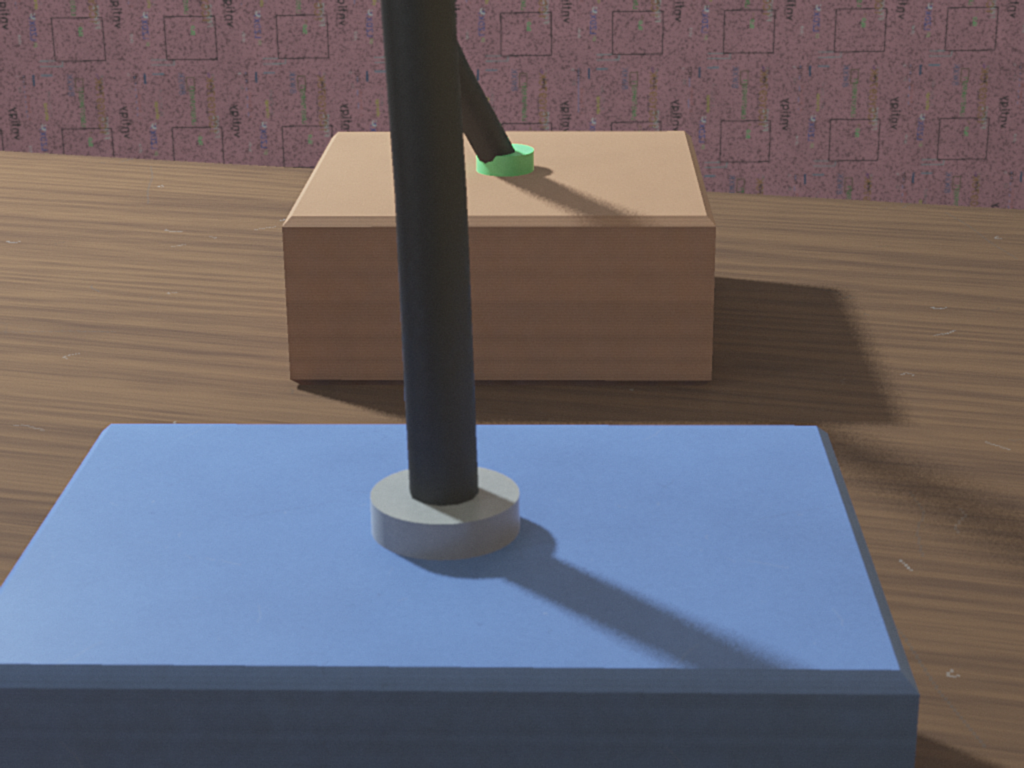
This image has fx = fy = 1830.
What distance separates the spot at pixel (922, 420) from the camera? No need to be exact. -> about 16 inches
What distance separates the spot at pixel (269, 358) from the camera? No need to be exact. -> about 18 inches
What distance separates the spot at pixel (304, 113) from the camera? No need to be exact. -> about 128 inches
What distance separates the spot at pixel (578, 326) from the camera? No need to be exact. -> about 16 inches
